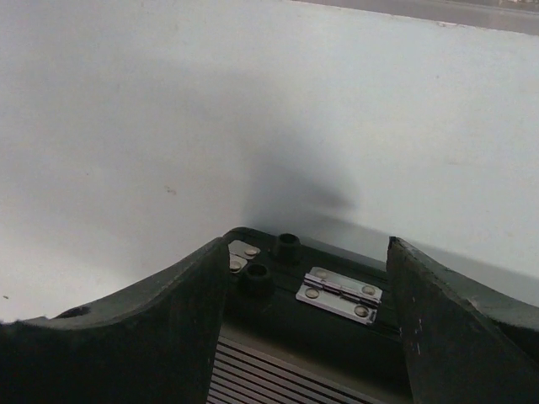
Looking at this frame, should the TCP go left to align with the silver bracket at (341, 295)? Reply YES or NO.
NO
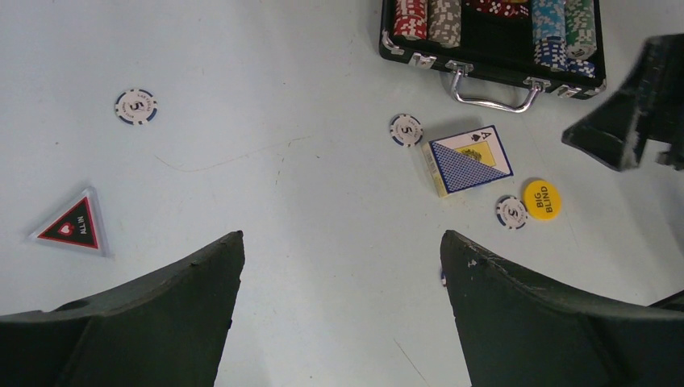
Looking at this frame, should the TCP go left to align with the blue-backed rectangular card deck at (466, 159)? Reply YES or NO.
NO
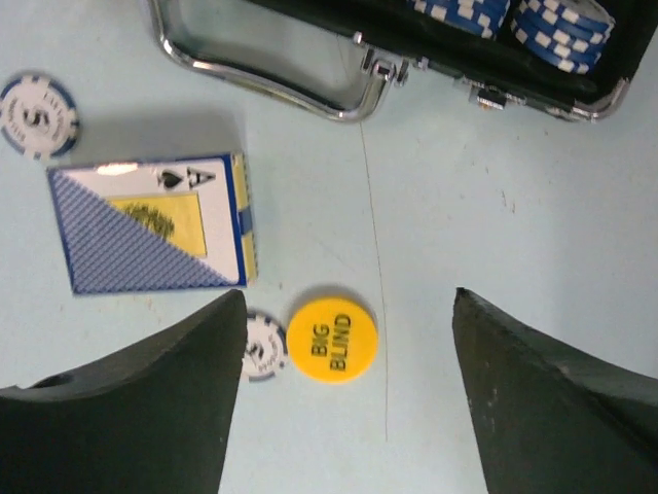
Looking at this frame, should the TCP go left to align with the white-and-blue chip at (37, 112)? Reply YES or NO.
YES
